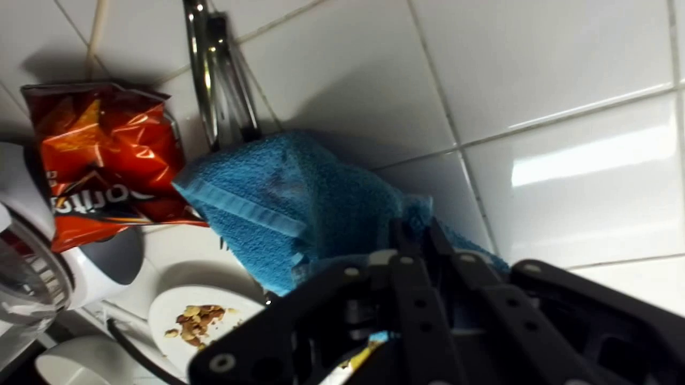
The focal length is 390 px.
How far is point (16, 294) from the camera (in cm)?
36.5
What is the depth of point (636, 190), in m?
0.23
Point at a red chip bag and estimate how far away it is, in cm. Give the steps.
Position in the image: (110, 148)
Opposite edges: (100, 83), (127, 227)
Size in the image = sqrt((127 - 100)**2 + (227 - 83)**2) = 147 px
Physical size ~ 10.5 cm
Depth = focal length * physical size / size in the image = 390 * 10.5 / 147 = 27.9 cm
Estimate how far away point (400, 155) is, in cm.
26.4
